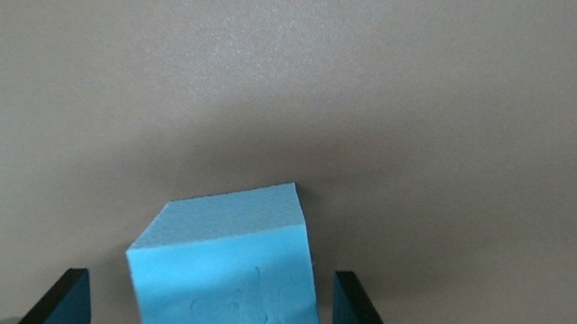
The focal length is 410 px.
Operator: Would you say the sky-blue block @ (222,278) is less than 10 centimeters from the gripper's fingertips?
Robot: Yes
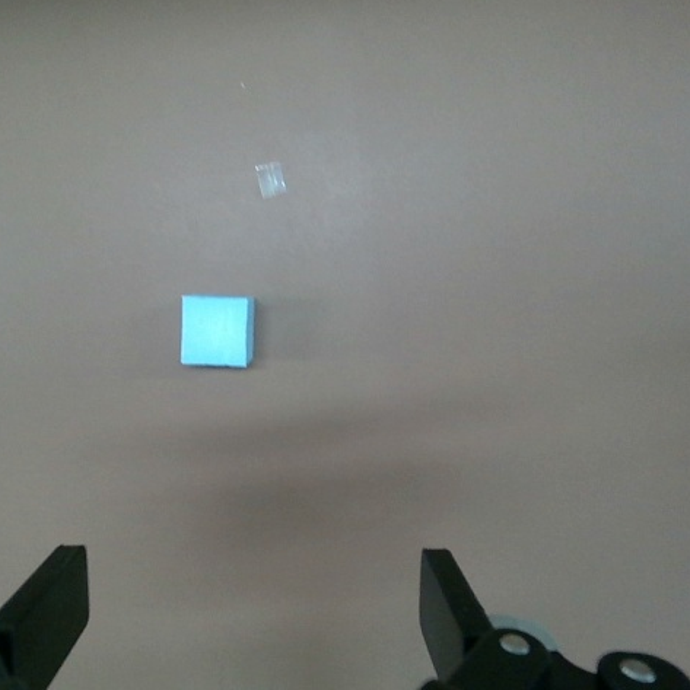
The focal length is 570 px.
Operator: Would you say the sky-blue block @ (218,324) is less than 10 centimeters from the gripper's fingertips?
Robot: No
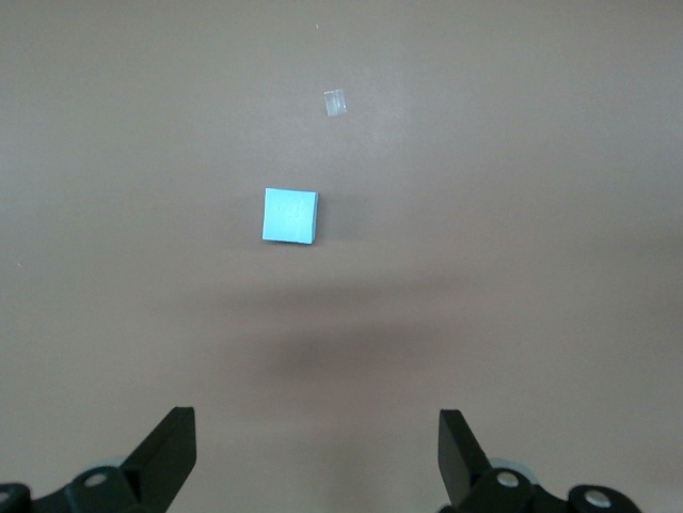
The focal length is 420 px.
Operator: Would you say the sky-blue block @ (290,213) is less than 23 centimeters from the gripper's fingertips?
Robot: No
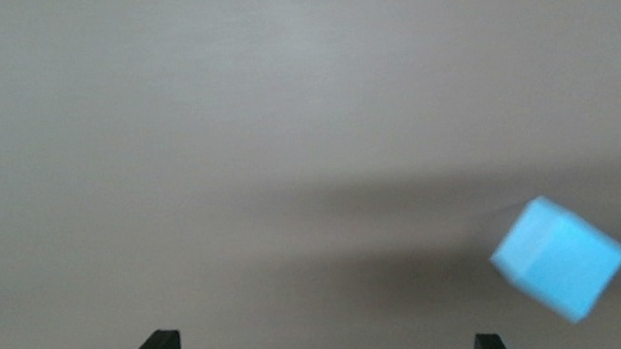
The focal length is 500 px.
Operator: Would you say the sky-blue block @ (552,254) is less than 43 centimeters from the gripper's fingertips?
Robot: Yes
